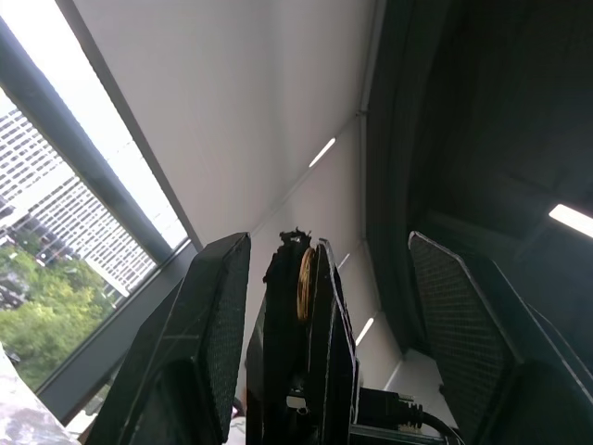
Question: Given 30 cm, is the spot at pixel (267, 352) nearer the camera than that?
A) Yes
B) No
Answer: A) Yes

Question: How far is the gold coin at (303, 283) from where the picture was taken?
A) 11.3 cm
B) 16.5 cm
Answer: A) 11.3 cm

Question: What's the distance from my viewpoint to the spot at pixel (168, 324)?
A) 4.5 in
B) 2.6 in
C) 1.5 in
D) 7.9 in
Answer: B) 2.6 in

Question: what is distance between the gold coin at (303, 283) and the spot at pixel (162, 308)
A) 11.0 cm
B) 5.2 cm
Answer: B) 5.2 cm

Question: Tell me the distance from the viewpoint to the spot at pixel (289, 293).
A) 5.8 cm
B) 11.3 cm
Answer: B) 11.3 cm

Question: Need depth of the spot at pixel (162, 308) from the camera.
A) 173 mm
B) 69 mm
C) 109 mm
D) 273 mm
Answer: B) 69 mm

